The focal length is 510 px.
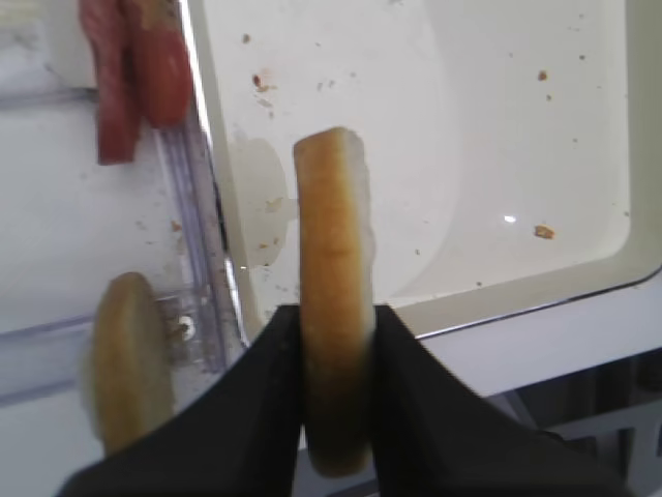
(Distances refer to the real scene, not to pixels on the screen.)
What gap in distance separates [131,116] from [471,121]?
0.566 feet

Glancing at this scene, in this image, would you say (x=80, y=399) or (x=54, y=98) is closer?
(x=54, y=98)

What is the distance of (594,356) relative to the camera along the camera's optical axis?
1.075 feet

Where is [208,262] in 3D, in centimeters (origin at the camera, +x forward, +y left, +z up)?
(25.7, 6.3, -1.9)

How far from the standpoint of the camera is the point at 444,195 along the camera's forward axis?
0.918 feet

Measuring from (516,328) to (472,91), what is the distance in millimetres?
144

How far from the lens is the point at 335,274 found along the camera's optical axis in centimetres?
10.0

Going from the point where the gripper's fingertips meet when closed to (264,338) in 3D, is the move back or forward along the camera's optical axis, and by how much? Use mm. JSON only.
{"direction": "back", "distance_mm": 23}

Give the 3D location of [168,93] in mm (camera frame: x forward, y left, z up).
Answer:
(193, 62, 50)

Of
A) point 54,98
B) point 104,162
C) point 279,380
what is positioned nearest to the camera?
point 279,380

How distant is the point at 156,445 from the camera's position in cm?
6.3

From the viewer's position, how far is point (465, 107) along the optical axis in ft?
0.899

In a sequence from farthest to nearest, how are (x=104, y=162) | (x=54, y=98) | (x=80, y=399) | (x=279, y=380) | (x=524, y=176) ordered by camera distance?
1. (x=524, y=176)
2. (x=80, y=399)
3. (x=54, y=98)
4. (x=104, y=162)
5. (x=279, y=380)

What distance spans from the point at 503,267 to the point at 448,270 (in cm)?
3.5

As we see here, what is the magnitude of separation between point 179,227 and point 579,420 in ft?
1.196

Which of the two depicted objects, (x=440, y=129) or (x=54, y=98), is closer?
(x=54, y=98)

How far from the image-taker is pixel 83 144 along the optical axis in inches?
9.26

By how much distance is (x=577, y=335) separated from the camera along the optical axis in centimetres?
32.1

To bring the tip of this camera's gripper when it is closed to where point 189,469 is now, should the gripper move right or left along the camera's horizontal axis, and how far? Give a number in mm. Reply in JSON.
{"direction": "left", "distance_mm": 17}

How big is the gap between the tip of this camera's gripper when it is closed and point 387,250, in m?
0.159

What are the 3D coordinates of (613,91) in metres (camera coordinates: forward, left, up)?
(0.293, -0.162, 0.076)

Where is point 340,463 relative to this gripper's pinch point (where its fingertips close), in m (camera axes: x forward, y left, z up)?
(-0.013, -0.001, -0.023)

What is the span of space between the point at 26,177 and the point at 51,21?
0.077 meters

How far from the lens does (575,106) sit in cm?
28.9

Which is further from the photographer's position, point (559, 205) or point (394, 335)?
point (559, 205)

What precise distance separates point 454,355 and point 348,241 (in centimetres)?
22.4

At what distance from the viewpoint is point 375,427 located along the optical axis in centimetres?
10.3
